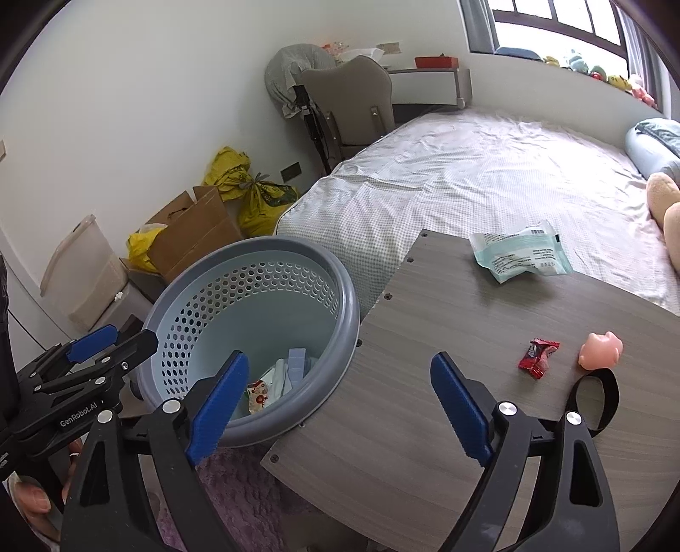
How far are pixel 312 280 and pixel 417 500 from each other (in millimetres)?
279

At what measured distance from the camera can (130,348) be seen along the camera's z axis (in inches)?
4.85

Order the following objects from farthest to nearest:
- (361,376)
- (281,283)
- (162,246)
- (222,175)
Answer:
(222,175) → (162,246) → (281,283) → (361,376)

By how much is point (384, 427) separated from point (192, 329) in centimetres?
30.2

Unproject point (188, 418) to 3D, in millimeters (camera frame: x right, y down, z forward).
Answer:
(-49, 44, 66)

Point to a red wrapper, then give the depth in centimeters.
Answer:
[537, 351], 16.1 centimeters

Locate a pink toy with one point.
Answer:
(600, 348)

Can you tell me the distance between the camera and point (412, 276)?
269mm

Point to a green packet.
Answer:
(521, 256)

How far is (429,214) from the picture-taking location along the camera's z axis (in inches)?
19.15

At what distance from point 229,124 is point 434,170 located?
1.130 metres

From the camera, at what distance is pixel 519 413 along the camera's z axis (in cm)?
6.3

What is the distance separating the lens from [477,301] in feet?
0.742

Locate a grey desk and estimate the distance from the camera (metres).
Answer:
[397,382], 0.195 metres

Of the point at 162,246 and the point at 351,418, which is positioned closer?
the point at 351,418

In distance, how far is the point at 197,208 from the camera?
86.4 centimetres

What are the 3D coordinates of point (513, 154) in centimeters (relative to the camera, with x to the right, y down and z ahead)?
(56.7, -42.5, 63.9)

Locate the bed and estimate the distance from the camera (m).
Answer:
(467, 170), 0.597 m

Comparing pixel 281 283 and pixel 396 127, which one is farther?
pixel 396 127

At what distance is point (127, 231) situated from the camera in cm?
88.9

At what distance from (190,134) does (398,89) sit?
1.089 meters

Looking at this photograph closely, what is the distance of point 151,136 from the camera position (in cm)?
82.8
